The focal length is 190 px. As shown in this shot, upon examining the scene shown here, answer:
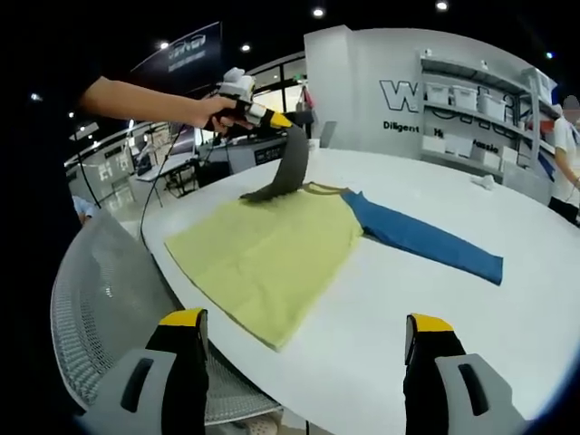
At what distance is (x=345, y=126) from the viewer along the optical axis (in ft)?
7.965

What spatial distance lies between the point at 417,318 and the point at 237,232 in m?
0.352

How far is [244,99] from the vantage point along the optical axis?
0.325 meters

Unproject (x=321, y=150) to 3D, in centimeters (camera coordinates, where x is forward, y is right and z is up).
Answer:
(118.5, 13.4, 49.5)

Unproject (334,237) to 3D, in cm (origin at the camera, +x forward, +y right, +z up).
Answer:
(33.5, 6.0, -2.0)

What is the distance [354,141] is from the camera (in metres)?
2.494

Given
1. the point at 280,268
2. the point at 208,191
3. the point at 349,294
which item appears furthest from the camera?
the point at 208,191

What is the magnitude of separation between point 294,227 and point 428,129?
2611 millimetres

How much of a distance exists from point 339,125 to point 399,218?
255.4cm

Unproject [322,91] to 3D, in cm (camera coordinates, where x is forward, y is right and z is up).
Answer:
(228.8, 31.3, 198.1)

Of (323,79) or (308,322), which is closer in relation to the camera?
(308,322)

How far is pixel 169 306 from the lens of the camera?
0.217m

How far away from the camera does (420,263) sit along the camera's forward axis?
10.18 inches

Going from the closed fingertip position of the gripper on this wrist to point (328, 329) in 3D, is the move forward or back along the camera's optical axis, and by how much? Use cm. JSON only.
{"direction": "forward", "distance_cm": 6.2}

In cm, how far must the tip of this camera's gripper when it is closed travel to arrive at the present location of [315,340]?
8.4

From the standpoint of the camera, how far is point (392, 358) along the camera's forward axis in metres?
0.145

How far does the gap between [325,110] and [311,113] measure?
223 millimetres

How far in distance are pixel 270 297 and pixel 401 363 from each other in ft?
0.579

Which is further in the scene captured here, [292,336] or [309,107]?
[309,107]

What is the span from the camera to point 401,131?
2149 millimetres

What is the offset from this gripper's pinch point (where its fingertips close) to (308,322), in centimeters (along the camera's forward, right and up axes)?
(7.3, -0.2, -5.4)

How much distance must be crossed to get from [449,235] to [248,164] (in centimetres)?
242.5

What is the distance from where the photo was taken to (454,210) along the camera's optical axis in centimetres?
39.3

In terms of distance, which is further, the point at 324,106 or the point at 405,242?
the point at 324,106

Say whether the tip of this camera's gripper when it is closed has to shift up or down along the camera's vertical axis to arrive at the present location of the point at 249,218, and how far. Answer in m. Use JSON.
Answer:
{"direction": "up", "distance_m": 0.072}

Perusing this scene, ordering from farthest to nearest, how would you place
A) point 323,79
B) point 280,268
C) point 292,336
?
point 323,79
point 280,268
point 292,336

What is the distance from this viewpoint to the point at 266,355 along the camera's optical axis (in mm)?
165
